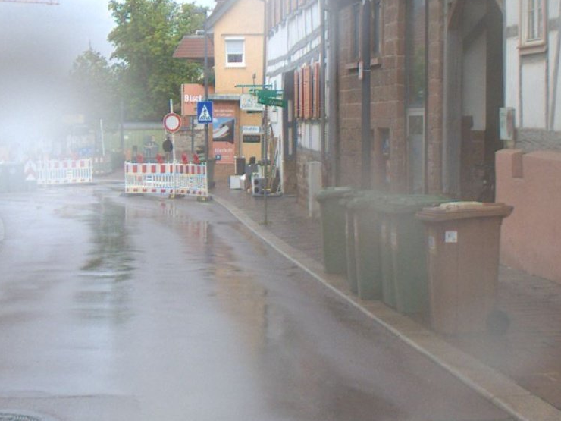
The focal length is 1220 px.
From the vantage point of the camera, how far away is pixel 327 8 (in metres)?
26.8

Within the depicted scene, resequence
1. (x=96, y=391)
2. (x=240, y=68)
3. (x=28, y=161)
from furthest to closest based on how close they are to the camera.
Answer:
1. (x=240, y=68)
2. (x=28, y=161)
3. (x=96, y=391)

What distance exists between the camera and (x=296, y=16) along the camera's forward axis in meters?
33.4

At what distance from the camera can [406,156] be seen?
22.5 metres

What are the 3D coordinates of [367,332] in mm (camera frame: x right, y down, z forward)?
(765, 1030, 11085)

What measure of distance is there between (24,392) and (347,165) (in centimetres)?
1865

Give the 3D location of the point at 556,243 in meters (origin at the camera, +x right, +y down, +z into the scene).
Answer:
(3.16, 0.36, 14.51)

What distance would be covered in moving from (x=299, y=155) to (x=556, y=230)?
62.6ft

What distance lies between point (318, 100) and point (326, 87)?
47cm

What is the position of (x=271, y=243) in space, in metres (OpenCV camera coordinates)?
(-0.16, 0.54, 21.66)

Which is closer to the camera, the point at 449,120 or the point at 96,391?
the point at 96,391

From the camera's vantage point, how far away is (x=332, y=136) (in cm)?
2722

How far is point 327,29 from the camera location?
27504 millimetres

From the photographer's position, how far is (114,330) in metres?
11.0

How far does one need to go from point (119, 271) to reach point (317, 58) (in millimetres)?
12187

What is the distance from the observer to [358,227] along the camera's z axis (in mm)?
13760

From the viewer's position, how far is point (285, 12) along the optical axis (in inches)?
1441

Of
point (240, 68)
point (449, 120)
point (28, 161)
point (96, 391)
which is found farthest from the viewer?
point (240, 68)

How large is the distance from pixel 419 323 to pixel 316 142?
1815cm

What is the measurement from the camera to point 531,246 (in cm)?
1541

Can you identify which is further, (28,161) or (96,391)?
(28,161)

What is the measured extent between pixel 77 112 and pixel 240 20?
2401 cm
